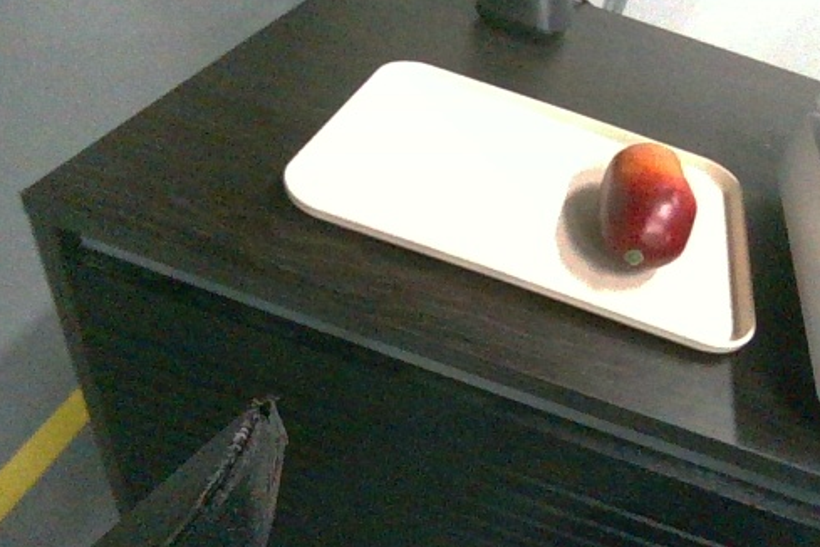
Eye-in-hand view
need to line the fingers up with the mango, which way, left or right? Answer in a sentence. I'd say right.
if the hand moves 10 centimeters straight ahead, does it still fall short of the mango Yes.
